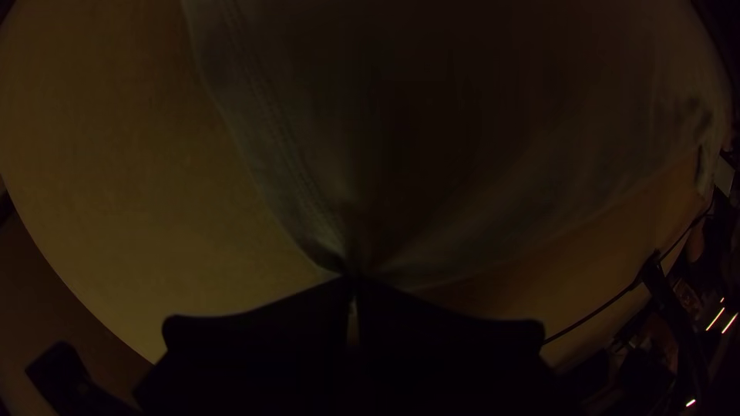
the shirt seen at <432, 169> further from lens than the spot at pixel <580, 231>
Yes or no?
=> no
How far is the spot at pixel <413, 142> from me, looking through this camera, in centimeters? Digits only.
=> 7.7
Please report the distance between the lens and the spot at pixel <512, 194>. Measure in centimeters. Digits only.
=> 8.8
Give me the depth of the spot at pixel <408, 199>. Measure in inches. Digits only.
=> 3.5
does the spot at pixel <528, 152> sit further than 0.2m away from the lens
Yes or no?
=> no
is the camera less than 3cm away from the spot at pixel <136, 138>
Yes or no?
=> no
